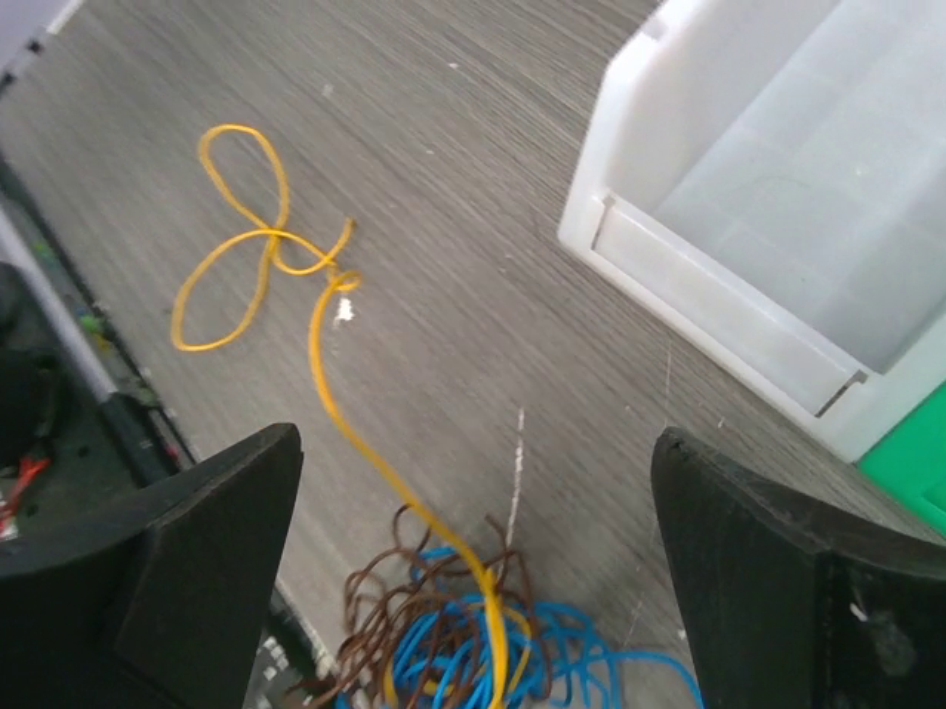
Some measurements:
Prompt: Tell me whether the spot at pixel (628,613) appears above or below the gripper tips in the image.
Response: Below.

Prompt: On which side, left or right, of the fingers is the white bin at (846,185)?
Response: Right.

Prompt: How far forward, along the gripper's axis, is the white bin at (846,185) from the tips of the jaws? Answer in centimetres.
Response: About 11.4 cm.

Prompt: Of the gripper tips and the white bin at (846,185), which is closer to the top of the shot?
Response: The white bin at (846,185).

